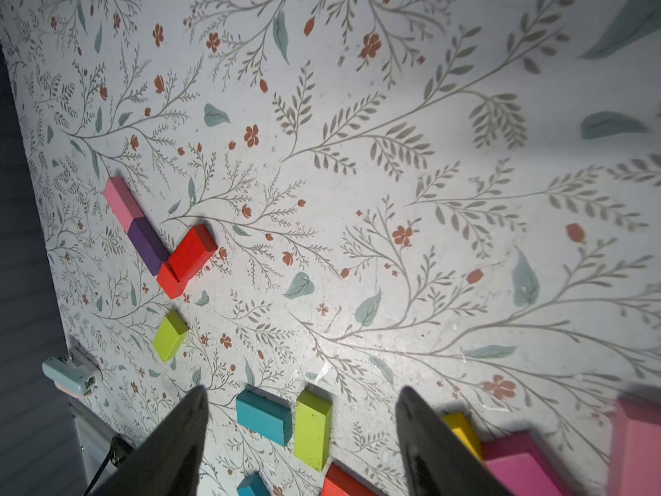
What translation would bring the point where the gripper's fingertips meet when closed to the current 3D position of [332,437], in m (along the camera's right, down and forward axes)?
(0.009, 0.111, 0.161)

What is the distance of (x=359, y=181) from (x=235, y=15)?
160 mm

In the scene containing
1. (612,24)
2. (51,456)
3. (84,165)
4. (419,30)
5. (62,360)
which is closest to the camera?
(612,24)

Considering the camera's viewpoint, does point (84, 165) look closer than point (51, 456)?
Yes

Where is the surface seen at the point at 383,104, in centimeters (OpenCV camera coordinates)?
(3.3, -8.6, 18.1)

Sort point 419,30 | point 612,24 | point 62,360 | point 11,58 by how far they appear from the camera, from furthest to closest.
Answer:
point 62,360
point 11,58
point 419,30
point 612,24

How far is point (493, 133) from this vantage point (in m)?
0.161

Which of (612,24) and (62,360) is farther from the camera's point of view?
(62,360)

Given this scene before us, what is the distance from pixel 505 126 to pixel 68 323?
0.697 meters

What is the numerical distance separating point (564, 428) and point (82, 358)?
2.188 ft

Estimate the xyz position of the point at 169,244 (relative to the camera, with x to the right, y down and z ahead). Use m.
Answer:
(-0.186, -0.004, 0.304)

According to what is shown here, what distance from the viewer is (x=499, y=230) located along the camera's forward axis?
170 mm

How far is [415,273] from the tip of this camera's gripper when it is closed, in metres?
0.123

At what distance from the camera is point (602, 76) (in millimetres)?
140

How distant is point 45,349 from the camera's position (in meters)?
0.522

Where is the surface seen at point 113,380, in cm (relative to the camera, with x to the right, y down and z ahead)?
(-37.0, 21.0, 44.4)

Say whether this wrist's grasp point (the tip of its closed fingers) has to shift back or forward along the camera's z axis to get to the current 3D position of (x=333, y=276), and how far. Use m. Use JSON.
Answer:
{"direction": "forward", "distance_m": 0.126}

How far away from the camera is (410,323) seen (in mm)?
204

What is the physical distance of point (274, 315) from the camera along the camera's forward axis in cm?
25.7

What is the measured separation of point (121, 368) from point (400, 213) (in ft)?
1.614

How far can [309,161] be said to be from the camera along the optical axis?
0.692 feet

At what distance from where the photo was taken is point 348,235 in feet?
0.687

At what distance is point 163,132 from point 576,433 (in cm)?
39.0

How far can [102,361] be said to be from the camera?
0.448 m

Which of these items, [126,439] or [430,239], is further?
[126,439]

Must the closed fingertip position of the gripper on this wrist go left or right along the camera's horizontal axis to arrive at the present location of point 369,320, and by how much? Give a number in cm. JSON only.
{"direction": "right", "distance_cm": 3.7}

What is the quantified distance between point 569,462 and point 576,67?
0.664 ft
